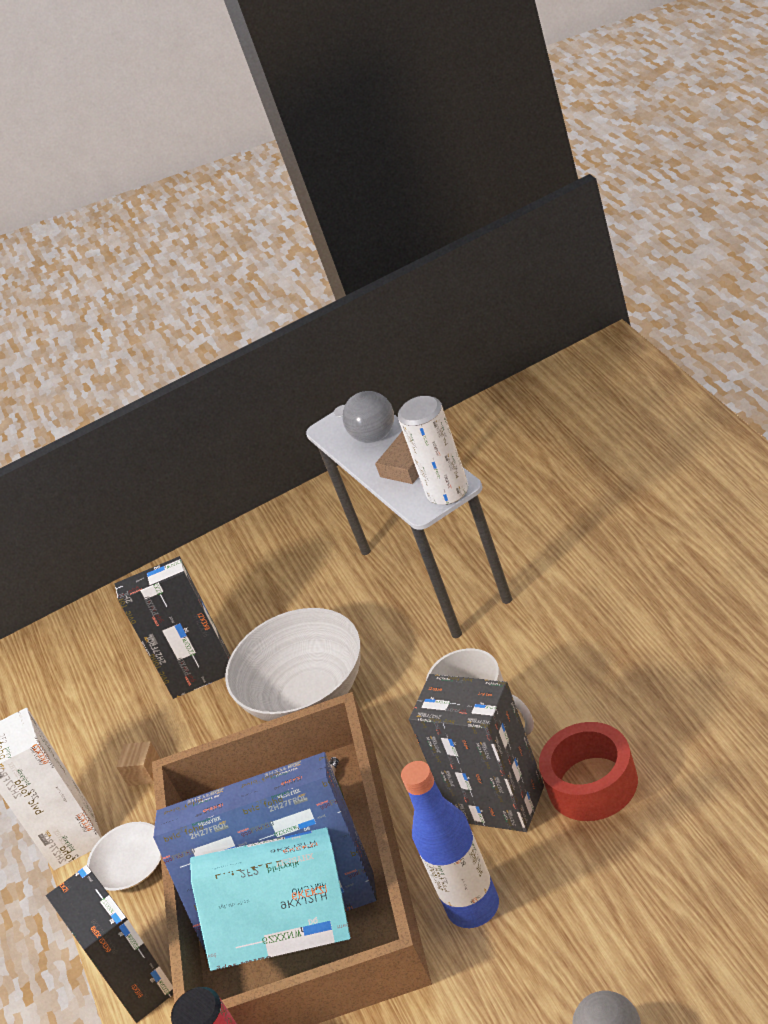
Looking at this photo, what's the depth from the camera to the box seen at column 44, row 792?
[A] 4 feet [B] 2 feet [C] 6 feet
C
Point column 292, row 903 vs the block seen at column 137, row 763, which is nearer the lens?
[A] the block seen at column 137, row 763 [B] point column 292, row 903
B
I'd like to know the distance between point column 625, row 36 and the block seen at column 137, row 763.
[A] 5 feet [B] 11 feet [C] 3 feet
B
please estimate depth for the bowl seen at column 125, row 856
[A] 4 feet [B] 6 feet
B
